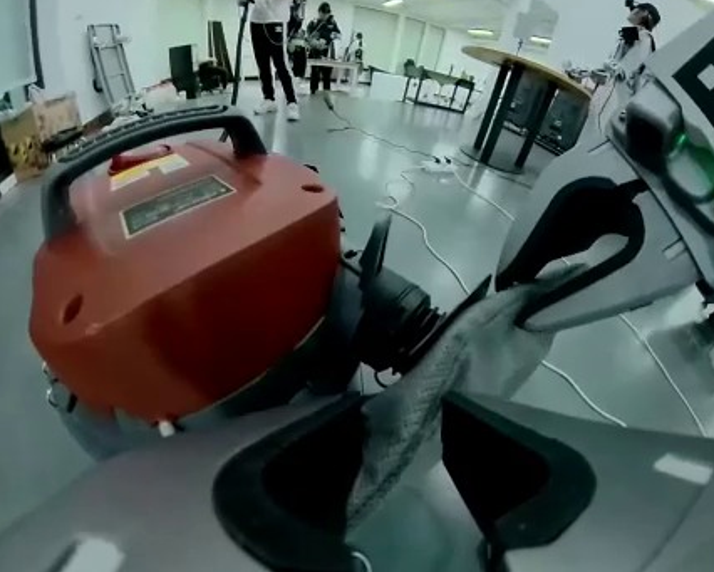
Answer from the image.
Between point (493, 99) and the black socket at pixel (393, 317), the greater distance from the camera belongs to point (493, 99).
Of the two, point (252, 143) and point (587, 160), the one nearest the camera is point (587, 160).
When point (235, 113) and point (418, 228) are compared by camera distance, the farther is point (418, 228).
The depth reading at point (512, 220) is 41.3 inches.
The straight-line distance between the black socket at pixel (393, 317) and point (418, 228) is 32.3 inches.
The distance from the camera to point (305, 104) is 94.5 inches.
